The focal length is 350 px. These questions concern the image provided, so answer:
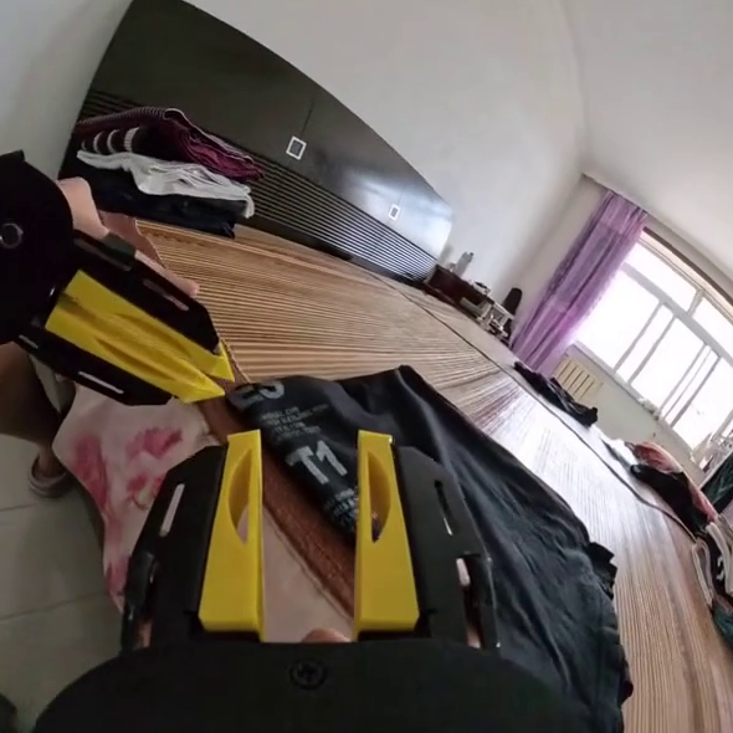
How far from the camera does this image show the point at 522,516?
372 millimetres

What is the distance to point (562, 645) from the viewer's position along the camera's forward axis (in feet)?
0.745

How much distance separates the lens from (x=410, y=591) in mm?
62

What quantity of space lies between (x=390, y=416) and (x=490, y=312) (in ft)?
7.726

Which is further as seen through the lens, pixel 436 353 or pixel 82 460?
pixel 436 353

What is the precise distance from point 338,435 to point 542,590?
251mm

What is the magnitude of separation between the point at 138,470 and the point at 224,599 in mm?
240

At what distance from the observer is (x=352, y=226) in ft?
5.295

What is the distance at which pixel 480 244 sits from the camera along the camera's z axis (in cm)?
289.0

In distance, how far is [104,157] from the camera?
0.522m

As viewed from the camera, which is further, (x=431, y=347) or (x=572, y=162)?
(x=572, y=162)

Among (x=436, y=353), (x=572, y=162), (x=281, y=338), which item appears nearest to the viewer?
(x=281, y=338)

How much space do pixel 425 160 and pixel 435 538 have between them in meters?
2.129

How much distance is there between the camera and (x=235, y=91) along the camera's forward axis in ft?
2.801

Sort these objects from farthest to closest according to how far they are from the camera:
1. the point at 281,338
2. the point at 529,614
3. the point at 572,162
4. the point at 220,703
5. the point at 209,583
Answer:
the point at 572,162 > the point at 281,338 > the point at 529,614 > the point at 209,583 > the point at 220,703

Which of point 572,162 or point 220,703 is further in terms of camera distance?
point 572,162

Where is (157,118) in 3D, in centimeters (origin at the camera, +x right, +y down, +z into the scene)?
(-34.6, -45.0, 46.0)

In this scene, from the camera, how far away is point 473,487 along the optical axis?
36.0 cm

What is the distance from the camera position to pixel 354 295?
90.3cm

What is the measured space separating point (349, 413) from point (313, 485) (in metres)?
0.117

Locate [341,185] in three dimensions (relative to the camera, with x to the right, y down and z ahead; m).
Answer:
(-0.088, -0.781, 1.418)

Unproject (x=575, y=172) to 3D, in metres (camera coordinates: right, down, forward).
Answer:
(2.504, -2.249, 3.431)

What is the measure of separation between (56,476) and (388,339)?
2.695 feet
